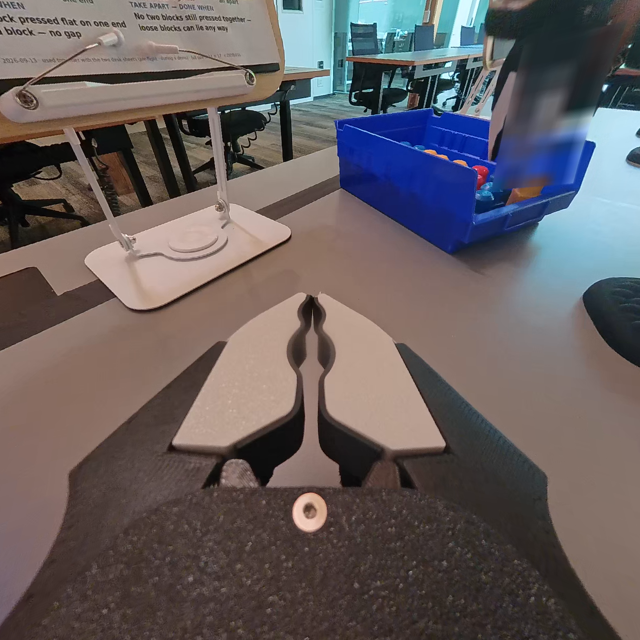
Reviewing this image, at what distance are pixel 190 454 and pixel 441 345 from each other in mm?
239

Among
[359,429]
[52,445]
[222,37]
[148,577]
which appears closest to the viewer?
[148,577]

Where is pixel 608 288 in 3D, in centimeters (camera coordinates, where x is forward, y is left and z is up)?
(28.8, -28.7, 3.1)

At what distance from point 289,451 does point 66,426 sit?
0.217 m

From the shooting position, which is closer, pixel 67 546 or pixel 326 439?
pixel 67 546

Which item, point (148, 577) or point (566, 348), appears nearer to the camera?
point (148, 577)

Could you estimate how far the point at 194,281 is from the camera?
312mm

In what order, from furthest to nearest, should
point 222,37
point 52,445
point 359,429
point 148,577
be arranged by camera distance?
1. point 222,37
2. point 52,445
3. point 359,429
4. point 148,577

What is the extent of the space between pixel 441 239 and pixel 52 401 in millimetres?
423

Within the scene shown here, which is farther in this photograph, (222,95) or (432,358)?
(222,95)

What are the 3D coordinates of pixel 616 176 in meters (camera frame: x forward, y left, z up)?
(0.572, -0.588, 0.283)

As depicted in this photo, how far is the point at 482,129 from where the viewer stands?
0.459 metres

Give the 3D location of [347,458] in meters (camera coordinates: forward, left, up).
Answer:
(0.071, -0.007, -0.035)

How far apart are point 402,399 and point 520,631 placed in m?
0.043

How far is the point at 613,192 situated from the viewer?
0.511 m

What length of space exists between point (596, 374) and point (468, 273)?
0.489 feet

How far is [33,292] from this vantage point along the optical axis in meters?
0.303

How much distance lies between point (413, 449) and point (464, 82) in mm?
5440

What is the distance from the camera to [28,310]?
0.283 meters

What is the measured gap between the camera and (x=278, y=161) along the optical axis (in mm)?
2884

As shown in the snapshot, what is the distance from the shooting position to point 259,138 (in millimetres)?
3525

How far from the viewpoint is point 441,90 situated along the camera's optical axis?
3.814 metres

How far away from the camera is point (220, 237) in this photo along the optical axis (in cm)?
37.3
